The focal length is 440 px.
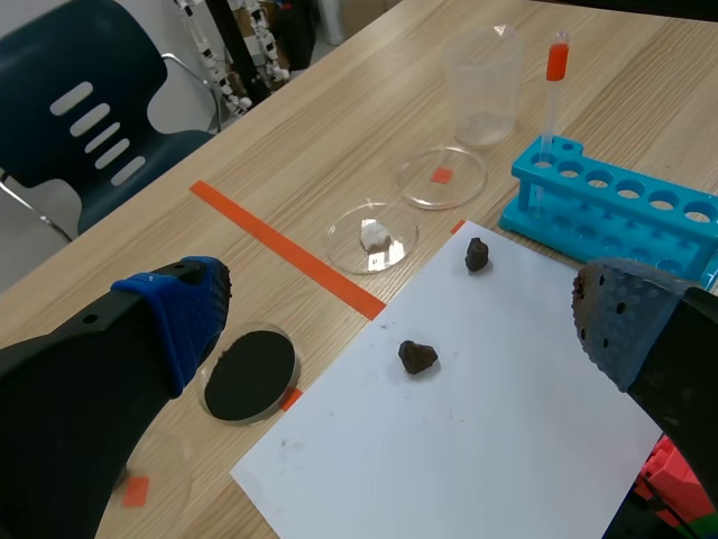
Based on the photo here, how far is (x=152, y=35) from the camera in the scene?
165.7 cm

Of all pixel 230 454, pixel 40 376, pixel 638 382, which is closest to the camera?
pixel 40 376

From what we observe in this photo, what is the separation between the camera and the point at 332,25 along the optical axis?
236.5cm

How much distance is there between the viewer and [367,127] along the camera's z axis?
21.45 inches

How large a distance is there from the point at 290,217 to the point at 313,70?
31.3 centimetres

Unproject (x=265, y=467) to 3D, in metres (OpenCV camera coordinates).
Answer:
(-0.071, 0.138, 0.318)

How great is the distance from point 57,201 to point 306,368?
109.7 cm

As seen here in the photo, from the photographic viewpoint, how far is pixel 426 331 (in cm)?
35.7

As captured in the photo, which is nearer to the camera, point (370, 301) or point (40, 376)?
point (40, 376)

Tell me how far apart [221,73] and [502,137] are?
1824 millimetres

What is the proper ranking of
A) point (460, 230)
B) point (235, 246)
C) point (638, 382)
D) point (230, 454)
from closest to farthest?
point (638, 382), point (230, 454), point (460, 230), point (235, 246)

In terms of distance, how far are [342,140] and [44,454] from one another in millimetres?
514

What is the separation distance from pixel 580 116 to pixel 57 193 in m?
1.21

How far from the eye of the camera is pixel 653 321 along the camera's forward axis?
84 millimetres

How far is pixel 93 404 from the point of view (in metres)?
0.07

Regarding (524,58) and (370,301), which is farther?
(524,58)

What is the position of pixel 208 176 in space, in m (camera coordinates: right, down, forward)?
(-0.196, -0.127, 0.557)

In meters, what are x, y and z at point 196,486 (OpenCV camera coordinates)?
(-0.122, 0.154, 0.321)

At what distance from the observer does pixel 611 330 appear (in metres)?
0.10

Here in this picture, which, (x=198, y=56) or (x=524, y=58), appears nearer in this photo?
(x=524, y=58)

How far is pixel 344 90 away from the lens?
2.000ft

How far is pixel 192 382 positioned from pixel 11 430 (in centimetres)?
33.9

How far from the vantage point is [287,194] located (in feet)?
1.64
